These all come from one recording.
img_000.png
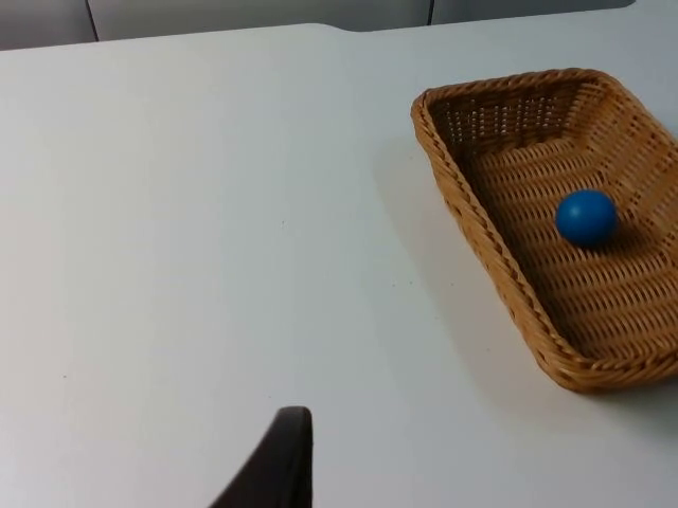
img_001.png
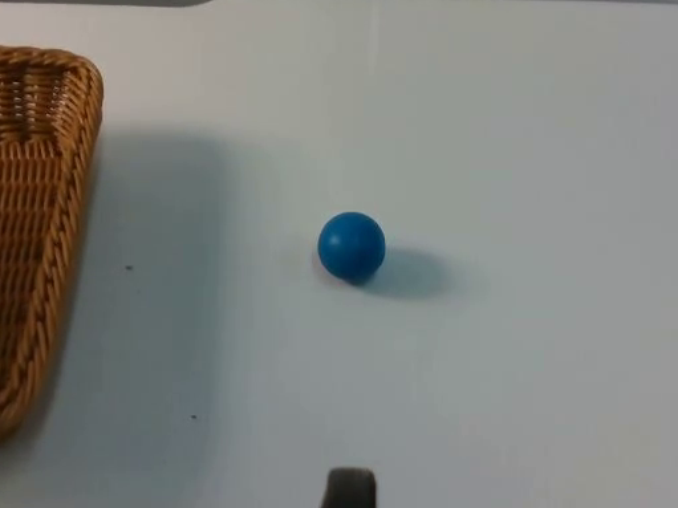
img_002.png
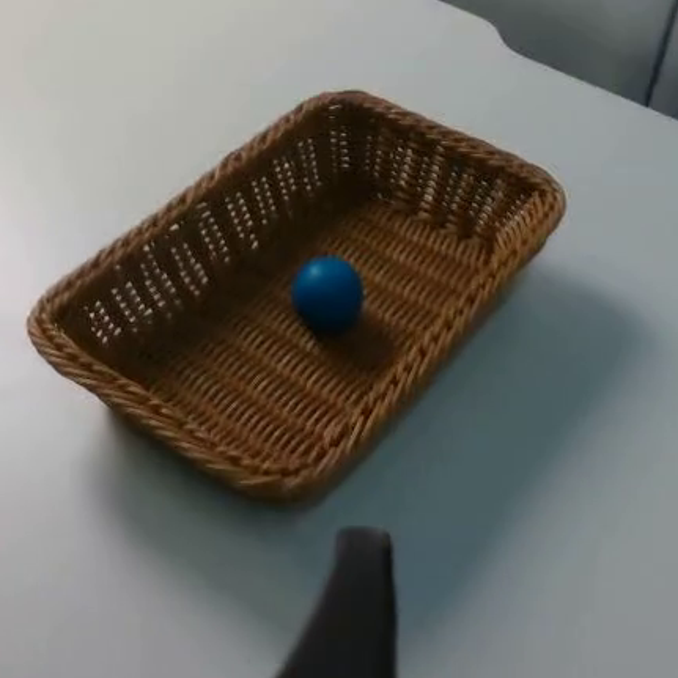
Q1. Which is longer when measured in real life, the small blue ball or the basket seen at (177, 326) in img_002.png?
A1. basket

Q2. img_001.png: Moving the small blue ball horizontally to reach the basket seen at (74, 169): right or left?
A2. left

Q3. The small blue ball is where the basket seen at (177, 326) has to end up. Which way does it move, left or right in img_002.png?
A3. right

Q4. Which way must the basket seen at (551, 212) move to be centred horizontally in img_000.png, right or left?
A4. left

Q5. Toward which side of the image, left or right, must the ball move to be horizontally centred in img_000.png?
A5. left

